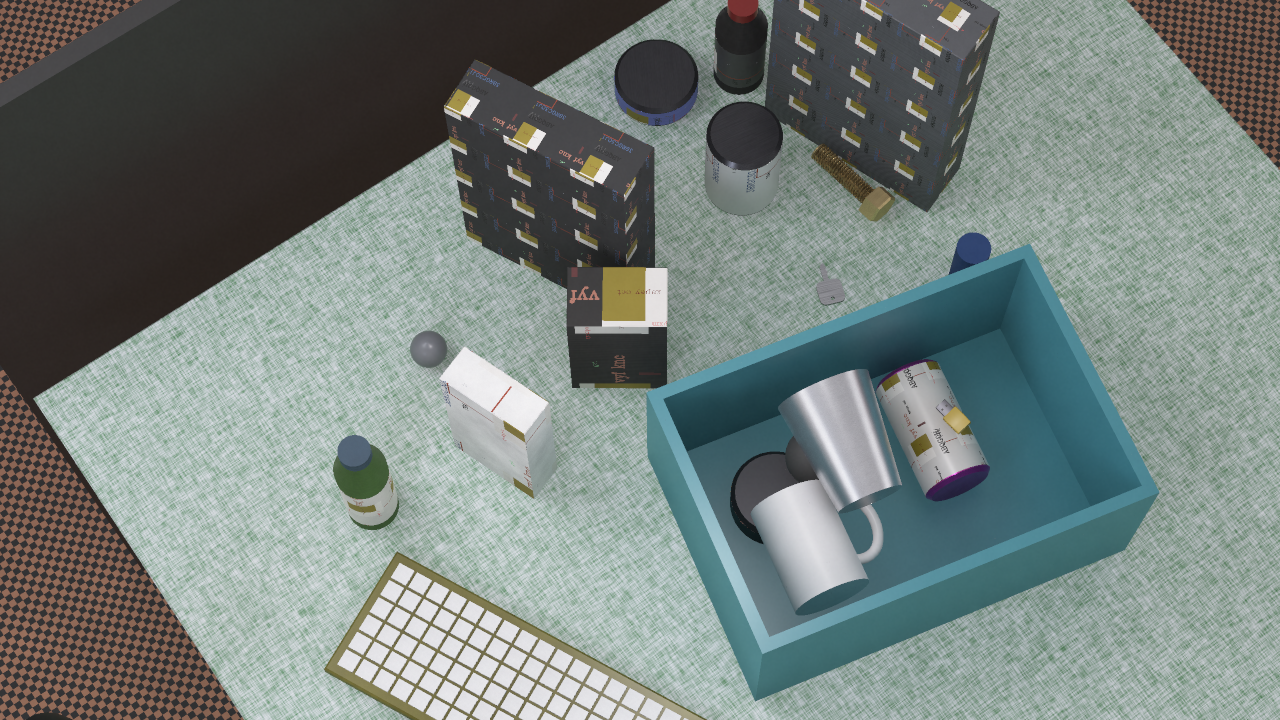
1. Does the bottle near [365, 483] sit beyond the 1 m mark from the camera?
yep
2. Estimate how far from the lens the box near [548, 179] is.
2.1 m
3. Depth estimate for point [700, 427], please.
2.3 m
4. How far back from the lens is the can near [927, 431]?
2.2 m
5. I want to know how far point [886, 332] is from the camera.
2.2 m
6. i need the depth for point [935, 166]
2.3 m
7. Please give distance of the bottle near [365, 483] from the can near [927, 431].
0.5 m
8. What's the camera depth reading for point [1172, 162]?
2.4 m
